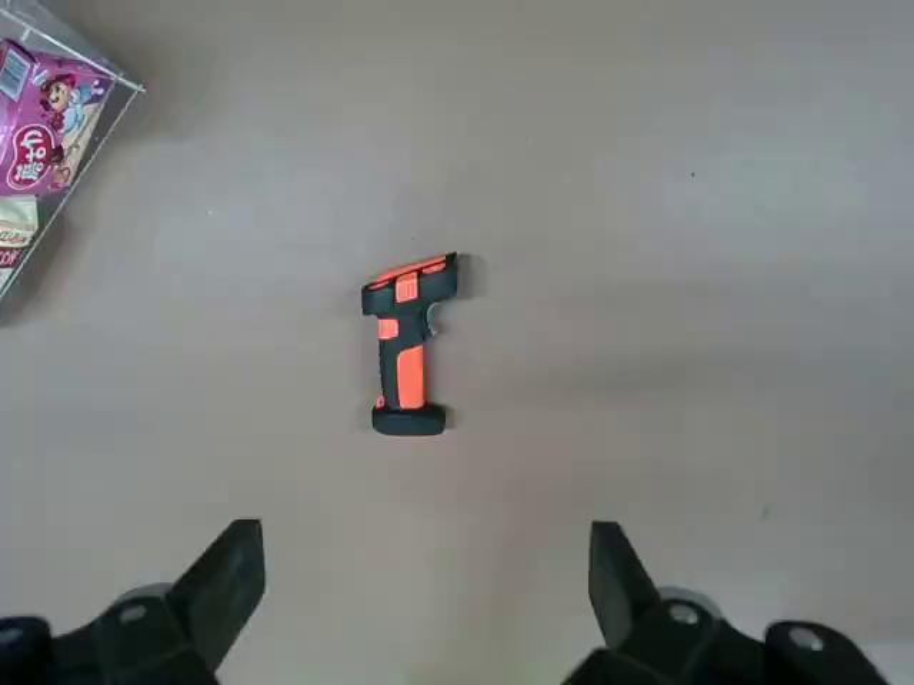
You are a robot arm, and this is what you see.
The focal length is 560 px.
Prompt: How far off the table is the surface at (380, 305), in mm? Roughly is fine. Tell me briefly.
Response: Its height is 51 millimeters.

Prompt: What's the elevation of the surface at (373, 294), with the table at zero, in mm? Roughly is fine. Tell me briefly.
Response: Its height is 50 millimeters.

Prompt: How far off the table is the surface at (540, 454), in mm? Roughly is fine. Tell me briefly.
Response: Its height is 0 millimeters.

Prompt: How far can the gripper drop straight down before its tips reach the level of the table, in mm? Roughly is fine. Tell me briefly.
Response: The tips are 456 millimeters up.

